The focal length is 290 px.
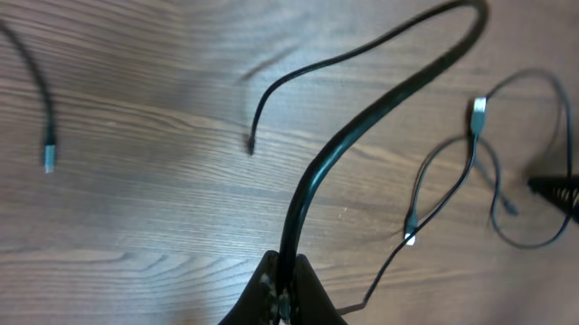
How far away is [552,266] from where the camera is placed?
507 mm

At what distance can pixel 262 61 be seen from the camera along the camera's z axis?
0.975 ft

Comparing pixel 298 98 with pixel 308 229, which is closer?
pixel 298 98

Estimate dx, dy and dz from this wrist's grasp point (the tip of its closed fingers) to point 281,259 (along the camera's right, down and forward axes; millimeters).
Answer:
(-2, -6, -11)

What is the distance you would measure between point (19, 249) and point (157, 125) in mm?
187

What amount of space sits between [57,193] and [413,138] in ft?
1.30

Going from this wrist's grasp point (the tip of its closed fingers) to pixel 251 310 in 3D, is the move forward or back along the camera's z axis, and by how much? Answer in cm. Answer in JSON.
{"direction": "back", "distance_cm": 3.6}

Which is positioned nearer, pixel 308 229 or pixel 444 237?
pixel 308 229

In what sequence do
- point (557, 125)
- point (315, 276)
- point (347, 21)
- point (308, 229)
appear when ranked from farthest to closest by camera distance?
point (557, 125)
point (308, 229)
point (347, 21)
point (315, 276)

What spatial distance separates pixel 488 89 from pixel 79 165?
47.7 centimetres

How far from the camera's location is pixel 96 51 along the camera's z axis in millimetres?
259

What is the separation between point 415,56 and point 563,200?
27.4 centimetres

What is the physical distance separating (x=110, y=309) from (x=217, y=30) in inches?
12.88

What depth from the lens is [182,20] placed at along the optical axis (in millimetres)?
270

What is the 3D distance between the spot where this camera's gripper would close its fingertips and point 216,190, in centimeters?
24.1

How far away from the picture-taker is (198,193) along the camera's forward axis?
318 millimetres

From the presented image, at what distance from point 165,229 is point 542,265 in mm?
606

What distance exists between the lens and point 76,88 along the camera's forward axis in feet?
0.86

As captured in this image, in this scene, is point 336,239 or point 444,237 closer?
point 336,239

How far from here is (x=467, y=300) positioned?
18.76 inches

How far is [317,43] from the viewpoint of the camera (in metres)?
0.31

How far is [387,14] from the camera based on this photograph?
31.6 cm

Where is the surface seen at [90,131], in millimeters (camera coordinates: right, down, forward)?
(-189, -31, 276)

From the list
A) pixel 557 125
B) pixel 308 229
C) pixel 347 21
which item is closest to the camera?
pixel 347 21

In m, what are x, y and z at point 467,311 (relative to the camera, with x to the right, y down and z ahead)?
(0.295, 0.248, 0.485)

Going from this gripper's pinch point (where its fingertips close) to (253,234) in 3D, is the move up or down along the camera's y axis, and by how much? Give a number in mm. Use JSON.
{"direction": "down", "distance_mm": 50}

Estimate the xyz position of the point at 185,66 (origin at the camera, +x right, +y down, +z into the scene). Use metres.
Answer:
(-0.101, -0.093, 0.281)
